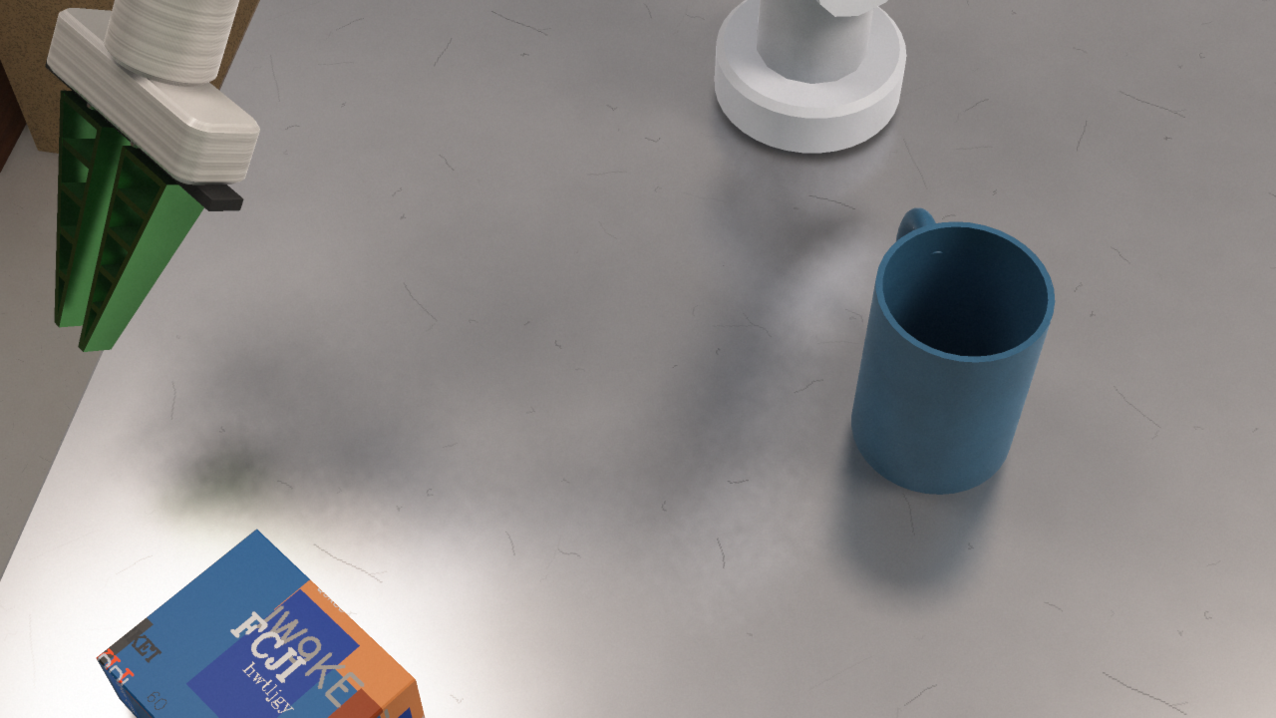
- the mug seen at (935, 394) depth from viewpoint (centimeters): 75.5
- closer one (the surface at (806, 144), the surface at (398, 675)): surface at (398, 675)
- camera range to the surface at (251, 553) (centimeters): 75.2
- larger camera distance the surface at (880, 47) or the surface at (308, 593): surface at (880, 47)
- measured depth of the surface at (1012, 659) (centimeters): 76.9
